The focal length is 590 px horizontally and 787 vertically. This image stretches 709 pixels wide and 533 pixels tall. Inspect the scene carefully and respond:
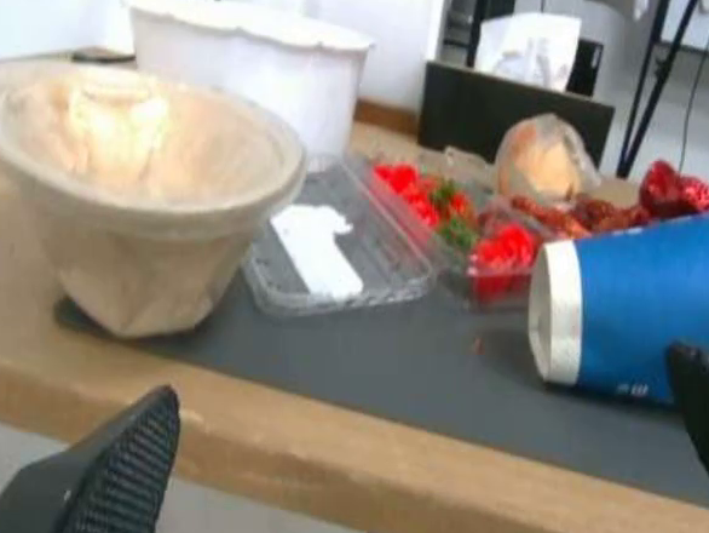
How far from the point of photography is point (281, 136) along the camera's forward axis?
0.311 metres

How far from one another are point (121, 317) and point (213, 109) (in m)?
0.140

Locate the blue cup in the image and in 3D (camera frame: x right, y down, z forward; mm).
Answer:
(666, 303), at (143, 13, 264)

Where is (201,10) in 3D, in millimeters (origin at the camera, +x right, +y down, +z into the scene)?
(-147, -186, 594)

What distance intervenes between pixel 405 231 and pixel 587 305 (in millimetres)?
128

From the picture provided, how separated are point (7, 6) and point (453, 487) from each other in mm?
897

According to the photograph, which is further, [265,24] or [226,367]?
[265,24]

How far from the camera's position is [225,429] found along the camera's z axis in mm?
223

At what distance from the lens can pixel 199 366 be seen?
0.256 metres

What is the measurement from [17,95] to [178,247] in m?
0.133

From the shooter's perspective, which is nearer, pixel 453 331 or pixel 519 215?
pixel 453 331

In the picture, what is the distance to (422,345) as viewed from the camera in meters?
0.302

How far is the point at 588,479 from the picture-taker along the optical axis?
0.772 ft

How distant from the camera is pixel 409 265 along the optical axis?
35.2 cm

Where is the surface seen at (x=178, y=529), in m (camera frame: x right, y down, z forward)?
(-0.321, 0.365, 1.060)

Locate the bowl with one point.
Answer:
[133, 187]

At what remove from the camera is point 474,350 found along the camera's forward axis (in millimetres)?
308

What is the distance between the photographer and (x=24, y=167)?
8.17 inches

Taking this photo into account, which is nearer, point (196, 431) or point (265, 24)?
point (196, 431)
